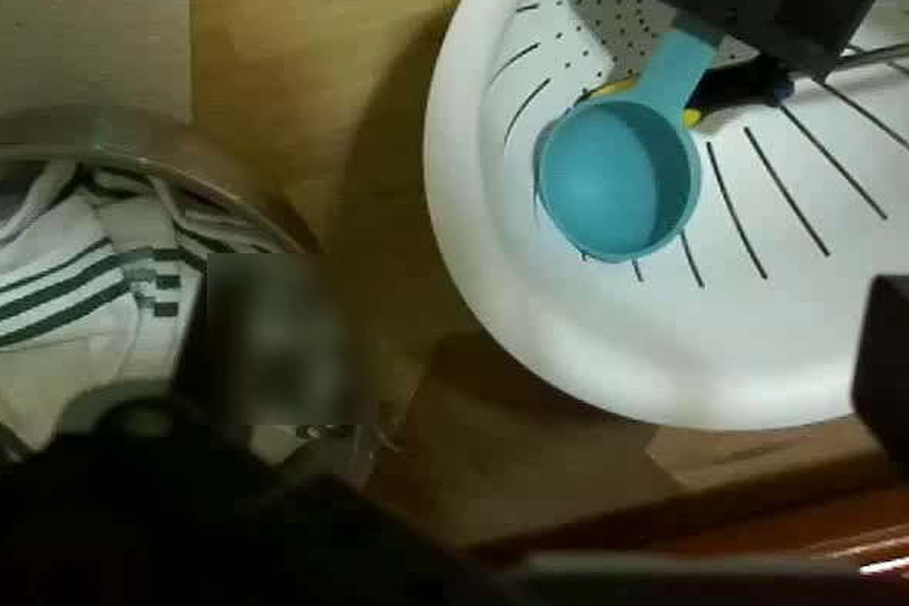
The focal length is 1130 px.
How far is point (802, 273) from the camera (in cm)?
50.5
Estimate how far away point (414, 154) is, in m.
0.576
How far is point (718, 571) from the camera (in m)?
0.097
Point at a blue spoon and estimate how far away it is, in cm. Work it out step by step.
Pixel: (615, 158)
Edge pixels: (609, 96), (697, 197)
Size in pixels = √((697 − 609)² + (197 − 96)²) = 134 px
Actual size ≈ 5.7 cm
Depth = focal length × actual size ÷ size in pixels = 1130 × 5.7 ÷ 134 = 48.1 cm
